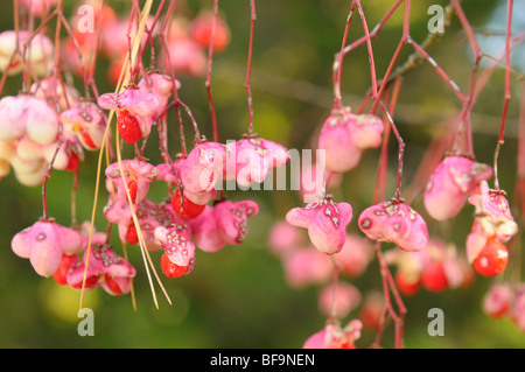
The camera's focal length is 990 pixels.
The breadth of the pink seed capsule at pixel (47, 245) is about 1.3 cm.
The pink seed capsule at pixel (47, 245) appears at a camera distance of 17.8 cm.
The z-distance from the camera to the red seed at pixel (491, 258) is 17.0 cm.
